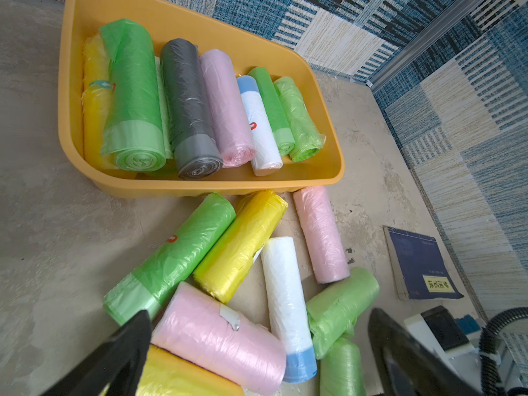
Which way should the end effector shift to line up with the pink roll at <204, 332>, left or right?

left

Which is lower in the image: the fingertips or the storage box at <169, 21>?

the fingertips

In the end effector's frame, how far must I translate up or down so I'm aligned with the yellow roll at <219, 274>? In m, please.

down 0.084 m

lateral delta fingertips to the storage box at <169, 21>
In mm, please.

left 122 mm

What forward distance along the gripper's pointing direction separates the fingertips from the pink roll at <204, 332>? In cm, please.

6.0 cm

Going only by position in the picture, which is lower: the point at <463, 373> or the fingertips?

the point at <463, 373>

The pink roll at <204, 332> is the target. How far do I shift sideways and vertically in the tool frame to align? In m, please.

left 0.050 m / down 0.103 m

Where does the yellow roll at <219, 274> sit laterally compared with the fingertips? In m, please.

left 0.042 m

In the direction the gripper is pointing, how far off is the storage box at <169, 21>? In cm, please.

29.8 cm

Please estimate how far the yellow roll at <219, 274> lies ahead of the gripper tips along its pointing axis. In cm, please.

10.4 cm

